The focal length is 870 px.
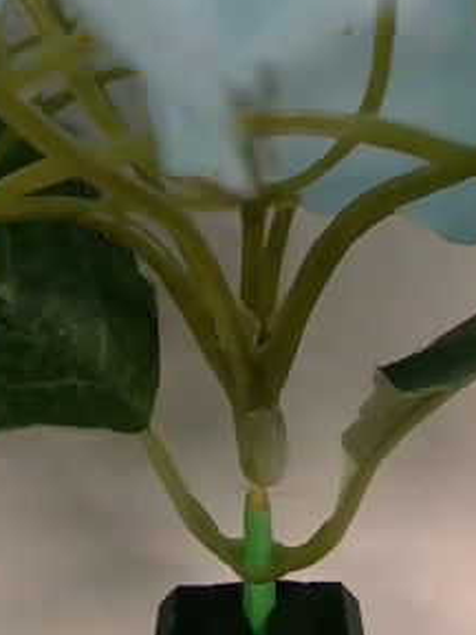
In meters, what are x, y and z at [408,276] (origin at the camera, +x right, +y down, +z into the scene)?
(0.024, -0.006, 0.120)

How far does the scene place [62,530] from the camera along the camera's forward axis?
12.9 centimetres

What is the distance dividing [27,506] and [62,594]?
14 millimetres

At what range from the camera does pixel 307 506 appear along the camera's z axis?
0.127 metres

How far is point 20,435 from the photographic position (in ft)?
0.415

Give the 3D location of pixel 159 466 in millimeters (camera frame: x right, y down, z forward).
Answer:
(-11, 20, 126)

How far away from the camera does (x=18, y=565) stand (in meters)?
0.130

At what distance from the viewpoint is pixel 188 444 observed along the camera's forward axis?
0.413 feet

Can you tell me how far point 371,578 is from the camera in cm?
12.8

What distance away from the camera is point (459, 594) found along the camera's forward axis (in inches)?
5.04

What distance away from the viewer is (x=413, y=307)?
121 millimetres

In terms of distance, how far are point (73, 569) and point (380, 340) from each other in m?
0.054

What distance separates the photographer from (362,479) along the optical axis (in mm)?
124

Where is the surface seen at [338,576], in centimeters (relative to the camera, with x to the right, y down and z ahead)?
(1.4, 3.6, 12.9)

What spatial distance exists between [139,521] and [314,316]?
3.8 centimetres

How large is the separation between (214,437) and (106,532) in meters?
0.020
